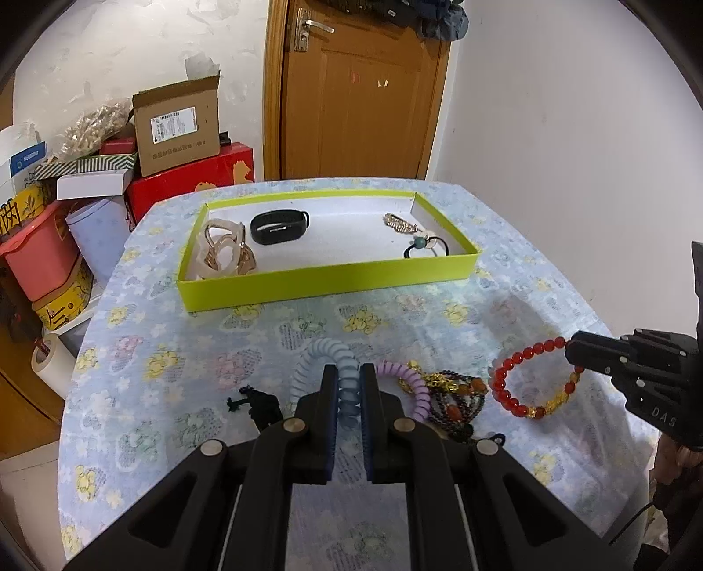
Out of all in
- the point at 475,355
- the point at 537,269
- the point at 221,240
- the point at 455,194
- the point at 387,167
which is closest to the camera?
the point at 475,355

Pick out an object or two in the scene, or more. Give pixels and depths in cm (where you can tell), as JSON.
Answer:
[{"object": "pink bin", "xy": [42, 255]}, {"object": "purple spiral hair tie", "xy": [411, 380]}, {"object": "lime-green tray", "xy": [325, 275], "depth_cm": 21.1}, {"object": "dark bead bracelet", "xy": [457, 402]}, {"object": "black band", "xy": [279, 226]}, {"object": "wooden door", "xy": [356, 92], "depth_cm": 83.4}]

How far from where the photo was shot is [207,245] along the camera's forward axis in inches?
8.38

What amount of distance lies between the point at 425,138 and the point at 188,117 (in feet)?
3.77

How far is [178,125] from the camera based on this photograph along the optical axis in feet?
1.65

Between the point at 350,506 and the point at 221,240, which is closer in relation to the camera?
the point at 350,506

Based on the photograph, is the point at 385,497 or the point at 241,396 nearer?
the point at 385,497

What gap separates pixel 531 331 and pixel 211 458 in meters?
0.27

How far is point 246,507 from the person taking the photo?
4.5 centimetres

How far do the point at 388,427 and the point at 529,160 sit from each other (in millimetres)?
1326

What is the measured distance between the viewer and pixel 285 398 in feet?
0.53

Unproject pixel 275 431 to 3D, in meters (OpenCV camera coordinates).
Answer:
(-0.022, 0.040, 0.074)

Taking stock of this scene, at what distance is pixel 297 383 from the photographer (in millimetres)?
137

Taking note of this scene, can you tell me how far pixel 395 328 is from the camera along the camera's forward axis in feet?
0.69

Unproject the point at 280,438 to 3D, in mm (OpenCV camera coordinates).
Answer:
(-20, 40, 71)

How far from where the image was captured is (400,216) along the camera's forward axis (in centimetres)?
35.0

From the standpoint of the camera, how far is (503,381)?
176 mm

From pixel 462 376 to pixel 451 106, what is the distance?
1.53 meters
